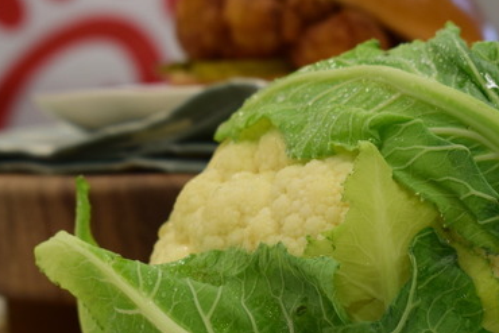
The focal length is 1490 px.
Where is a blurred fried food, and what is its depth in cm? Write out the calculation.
Location: (267, 20)
Endpoints: (178, 10), (394, 39)
Span in the image = sqrt((394 - 178)^2 + (39 - 10)^2) = 218 px
True span: about 9.3 cm
Depth = focal length * true span / span in the image = 1490 * 9.3 / 218 = 63.6 cm
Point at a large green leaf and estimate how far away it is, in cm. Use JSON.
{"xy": [484, 158], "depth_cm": 43.2}
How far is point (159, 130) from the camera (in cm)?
58.3
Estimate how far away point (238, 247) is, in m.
0.435
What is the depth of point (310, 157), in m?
0.440
